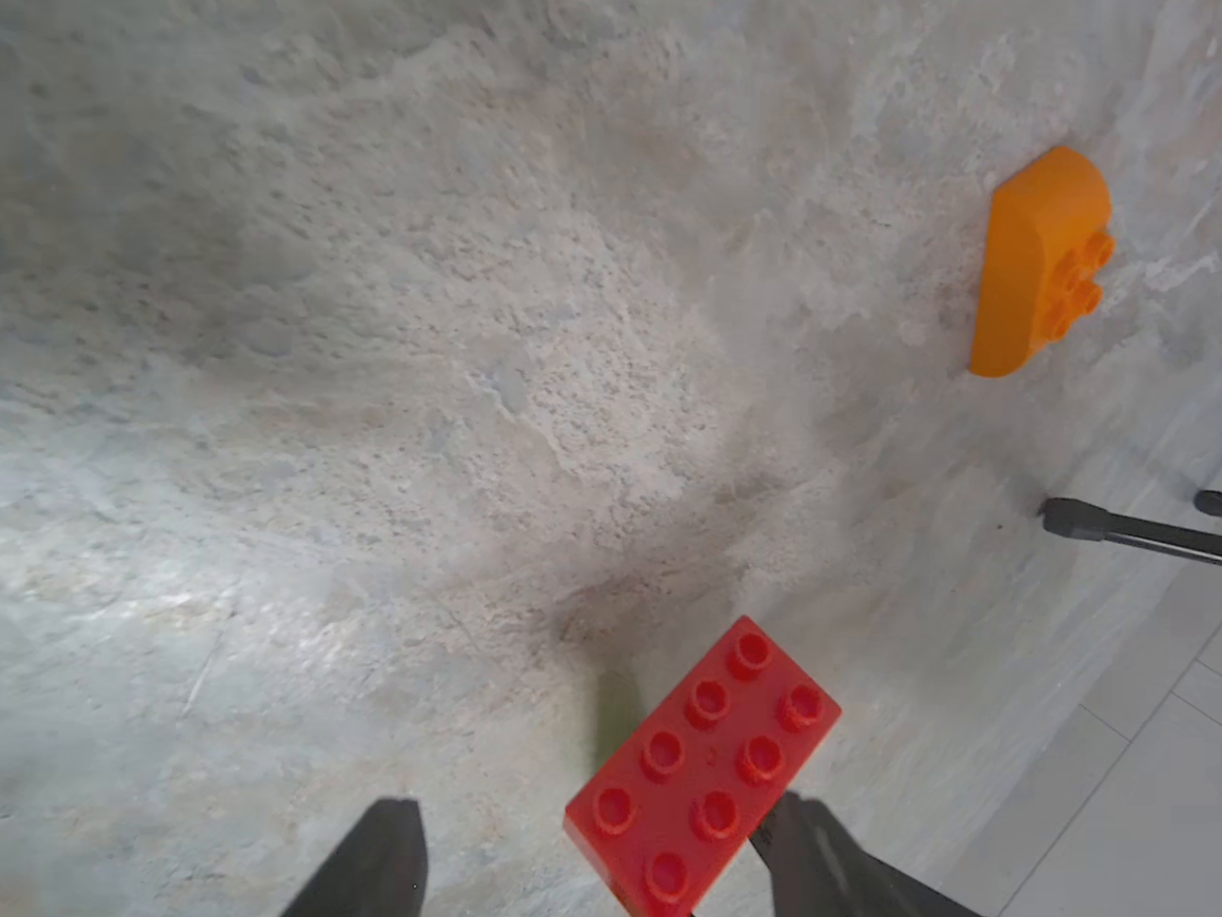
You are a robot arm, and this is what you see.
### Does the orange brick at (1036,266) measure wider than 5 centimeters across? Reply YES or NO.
NO

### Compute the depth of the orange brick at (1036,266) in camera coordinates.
~20.1 centimeters

